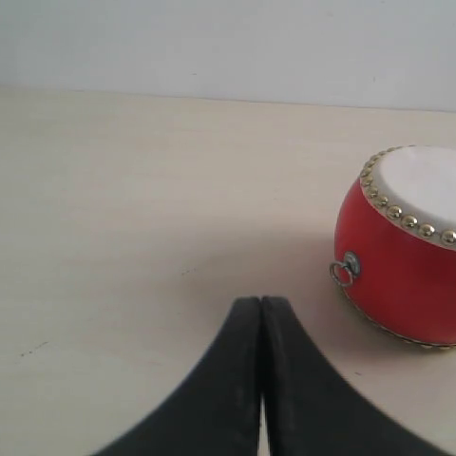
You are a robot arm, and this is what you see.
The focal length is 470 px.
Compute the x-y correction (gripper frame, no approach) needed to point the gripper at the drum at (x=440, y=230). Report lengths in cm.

You'd move 10.8 cm right and 4.0 cm down.

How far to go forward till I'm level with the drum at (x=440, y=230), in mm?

Approx. 156 mm.

